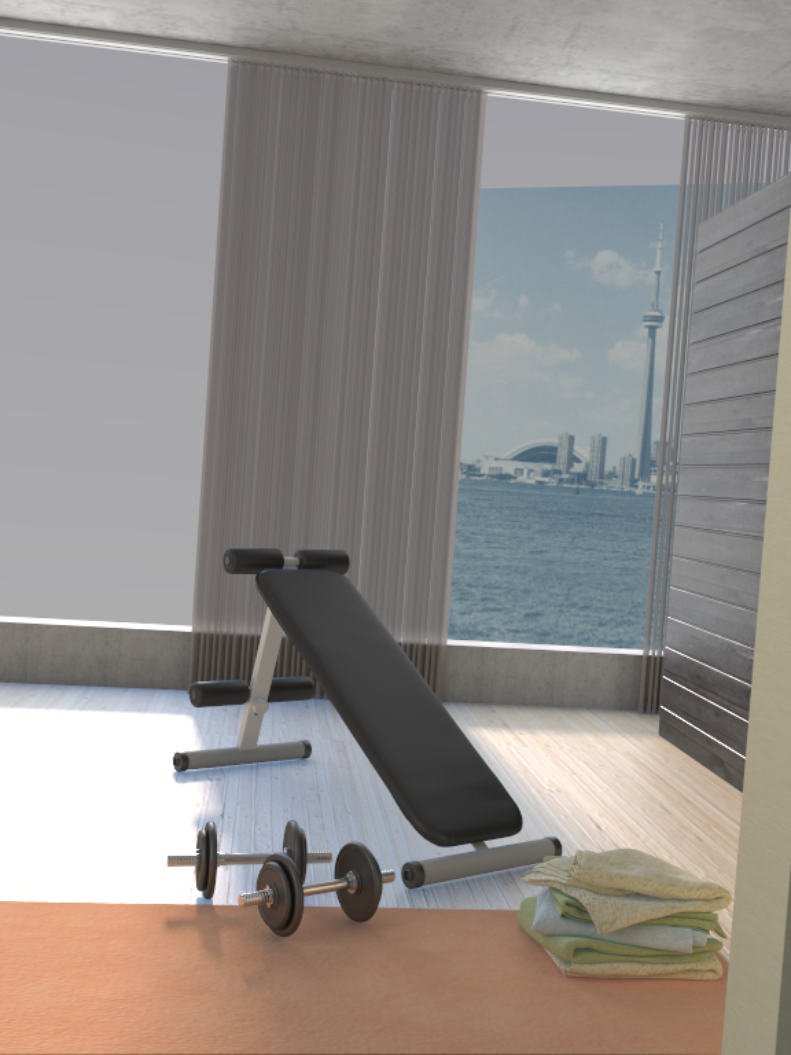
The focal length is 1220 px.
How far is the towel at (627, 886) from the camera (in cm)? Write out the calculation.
Edge pixels: (524, 878), (730, 901)
Physical span: about 45.9 cm
Span in the image = sqrt((730 - 524)^2 + (901 - 878)^2) = 207 px
Depth = focal length * physical span / span in the image = 1220 * 45.9 / 207 = 270.5 cm
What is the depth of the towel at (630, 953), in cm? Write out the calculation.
Edge pixels: (518, 910), (716, 953)
Physical span: about 44.8 cm
Span in the image = sqrt((716 - 518)^2 + (953 - 910)^2) = 203 px
Depth = focal length * physical span / span in the image = 1220 * 44.8 / 203 = 269.2 cm
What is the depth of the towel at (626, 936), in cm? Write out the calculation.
Edge pixels: (535, 898), (704, 946)
Physical span: about 39.0 cm
Span in the image = sqrt((704 - 535)^2 + (946 - 898)^2) = 176 px
Depth = focal length * physical span / span in the image = 1220 * 39.0 / 176 = 270.3 cm
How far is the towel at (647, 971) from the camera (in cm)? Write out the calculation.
Edge pixels: (557, 967), (723, 967)
Physical span: about 36.5 cm
Span in the image = 723 - 557 = 166 px
Depth = focal length * physical span / span in the image = 1220 * 36.5 / 166 = 268.3 cm
